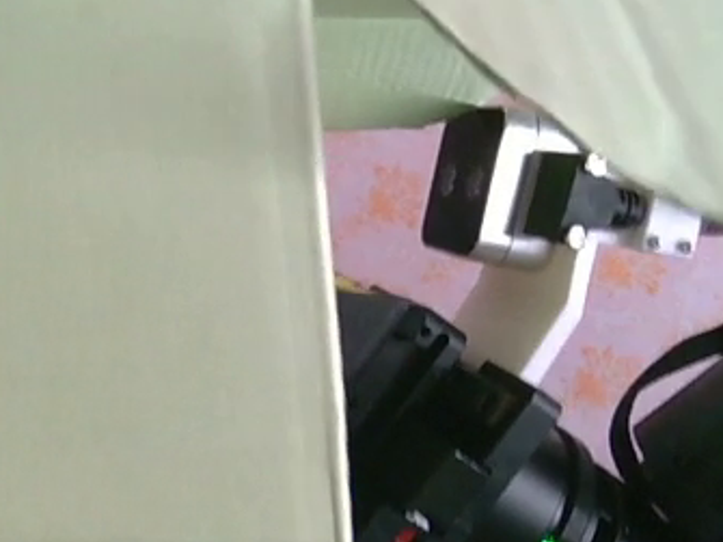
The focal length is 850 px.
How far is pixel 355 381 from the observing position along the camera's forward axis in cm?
21.0

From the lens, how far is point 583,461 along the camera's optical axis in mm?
252

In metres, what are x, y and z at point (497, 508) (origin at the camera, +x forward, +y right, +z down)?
(0.231, 0.036, 0.064)

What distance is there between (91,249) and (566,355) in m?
0.627

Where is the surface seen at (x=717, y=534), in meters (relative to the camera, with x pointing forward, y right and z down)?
(0.243, 0.097, 0.073)

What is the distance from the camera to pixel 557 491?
0.794 ft

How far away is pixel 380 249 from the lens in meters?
0.713

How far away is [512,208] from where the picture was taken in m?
0.235

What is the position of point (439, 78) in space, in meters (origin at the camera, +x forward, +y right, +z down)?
(0.234, 0.019, -0.049)

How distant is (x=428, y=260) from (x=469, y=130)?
45.7cm

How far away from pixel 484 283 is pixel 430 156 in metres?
0.463

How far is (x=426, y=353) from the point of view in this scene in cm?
22.1

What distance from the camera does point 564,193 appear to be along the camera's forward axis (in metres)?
0.230

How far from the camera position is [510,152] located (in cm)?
23.3

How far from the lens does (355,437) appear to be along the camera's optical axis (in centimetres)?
21.5
